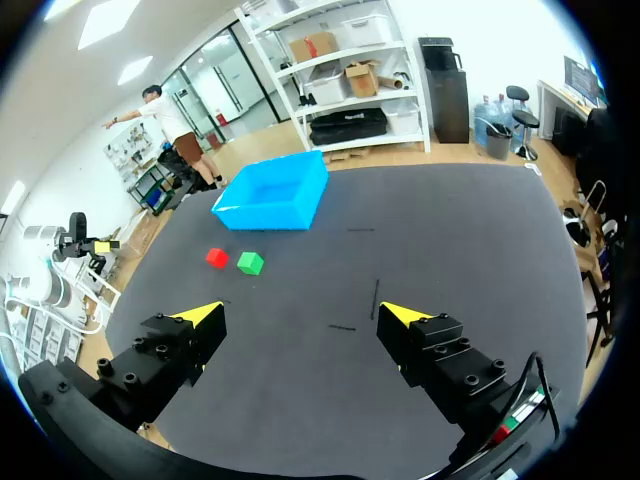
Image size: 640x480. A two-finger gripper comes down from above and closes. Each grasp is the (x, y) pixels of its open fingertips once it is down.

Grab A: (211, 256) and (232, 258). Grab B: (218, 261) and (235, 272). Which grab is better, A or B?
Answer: A

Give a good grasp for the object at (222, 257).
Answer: [[216, 273], [225, 250]]

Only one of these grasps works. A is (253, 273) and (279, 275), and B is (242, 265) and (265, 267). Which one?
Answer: B

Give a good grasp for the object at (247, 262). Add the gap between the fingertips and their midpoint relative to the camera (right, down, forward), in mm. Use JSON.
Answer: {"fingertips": [[243, 282], [261, 250]], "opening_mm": 71, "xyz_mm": [-102, 60, 374]}

